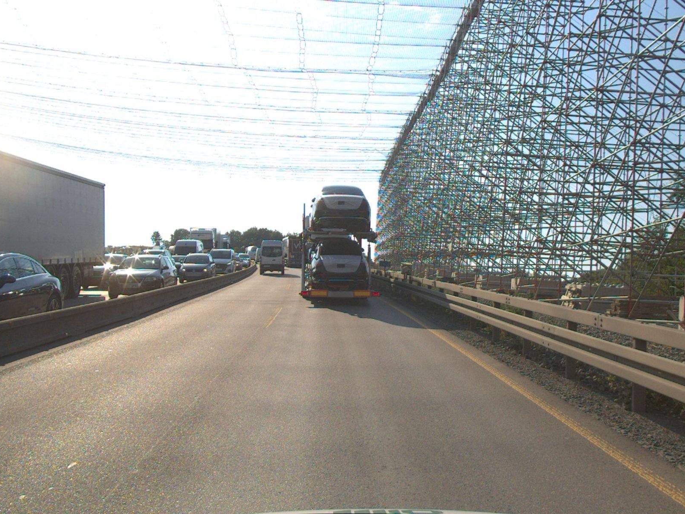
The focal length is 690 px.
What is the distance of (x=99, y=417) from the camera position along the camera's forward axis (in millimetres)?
6607

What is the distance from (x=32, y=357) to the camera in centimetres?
1024

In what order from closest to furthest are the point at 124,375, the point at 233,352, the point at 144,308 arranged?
the point at 124,375
the point at 233,352
the point at 144,308

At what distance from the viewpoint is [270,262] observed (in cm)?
5451

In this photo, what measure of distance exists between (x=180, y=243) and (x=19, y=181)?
3759cm

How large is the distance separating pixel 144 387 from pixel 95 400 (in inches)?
29.3

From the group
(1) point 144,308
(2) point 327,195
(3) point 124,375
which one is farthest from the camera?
(2) point 327,195

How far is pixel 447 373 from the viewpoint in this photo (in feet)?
30.4

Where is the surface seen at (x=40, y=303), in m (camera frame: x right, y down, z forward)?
(-6.24, 0.90, 14.35)

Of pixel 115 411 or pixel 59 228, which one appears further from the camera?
pixel 59 228

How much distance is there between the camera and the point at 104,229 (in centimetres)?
2714

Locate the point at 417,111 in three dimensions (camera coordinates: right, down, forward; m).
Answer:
(7.75, -14.35, 71.29)

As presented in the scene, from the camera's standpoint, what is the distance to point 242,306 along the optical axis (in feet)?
68.7

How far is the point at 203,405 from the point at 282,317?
1035 centimetres

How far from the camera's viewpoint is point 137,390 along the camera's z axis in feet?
26.0

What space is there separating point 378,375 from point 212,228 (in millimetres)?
61499

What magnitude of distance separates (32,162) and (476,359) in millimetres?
15267

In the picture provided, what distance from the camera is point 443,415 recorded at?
270 inches

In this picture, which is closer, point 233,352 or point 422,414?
point 422,414

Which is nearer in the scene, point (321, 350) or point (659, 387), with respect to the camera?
point (659, 387)

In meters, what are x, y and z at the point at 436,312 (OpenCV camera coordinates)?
(2.64, 1.49, 19.37)

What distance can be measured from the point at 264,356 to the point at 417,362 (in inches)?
91.9

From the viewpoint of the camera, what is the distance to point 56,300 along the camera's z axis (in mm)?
13934
